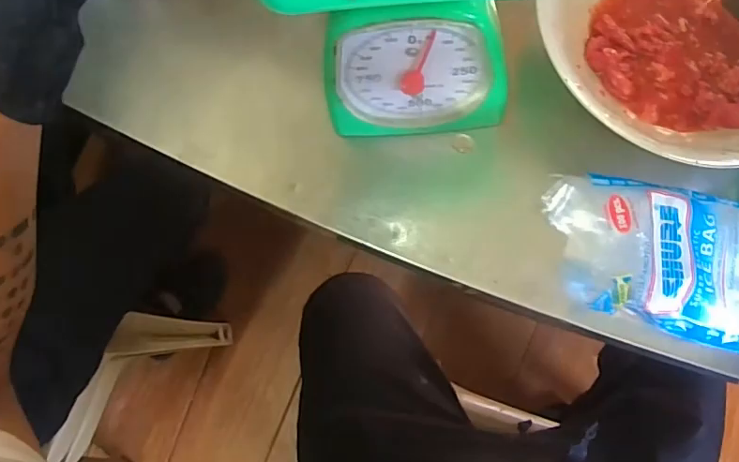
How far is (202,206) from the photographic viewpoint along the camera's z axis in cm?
116.9

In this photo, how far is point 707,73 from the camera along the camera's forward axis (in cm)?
35.4

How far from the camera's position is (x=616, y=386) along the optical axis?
60.2 cm

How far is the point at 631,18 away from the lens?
373 millimetres

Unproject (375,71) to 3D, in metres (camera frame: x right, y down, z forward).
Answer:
(0.002, -0.097, 0.344)

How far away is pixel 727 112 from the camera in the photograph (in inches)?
13.43

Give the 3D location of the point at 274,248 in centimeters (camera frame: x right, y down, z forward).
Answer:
(-20.8, 4.0, 124.2)

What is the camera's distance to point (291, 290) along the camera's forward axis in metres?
1.23

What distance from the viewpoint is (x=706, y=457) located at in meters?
0.50

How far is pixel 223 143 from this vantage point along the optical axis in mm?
419

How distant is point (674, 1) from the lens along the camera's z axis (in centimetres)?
37.6
